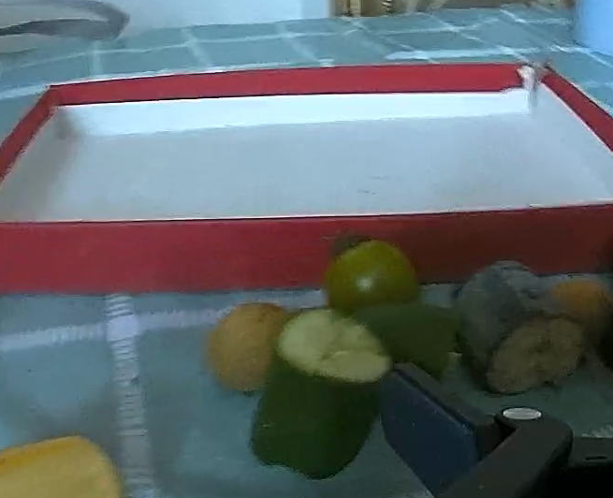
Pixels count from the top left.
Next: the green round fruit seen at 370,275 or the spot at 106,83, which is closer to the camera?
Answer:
Closer: the green round fruit seen at 370,275
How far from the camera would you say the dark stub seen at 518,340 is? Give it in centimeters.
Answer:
About 21.3cm.
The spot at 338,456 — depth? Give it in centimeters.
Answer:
The camera is 19.3cm from the spot at 338,456.
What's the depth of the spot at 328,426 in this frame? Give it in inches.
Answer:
Close to 7.4in.
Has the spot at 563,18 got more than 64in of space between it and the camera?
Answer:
no
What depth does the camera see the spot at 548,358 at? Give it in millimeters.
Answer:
Approximately 218mm.
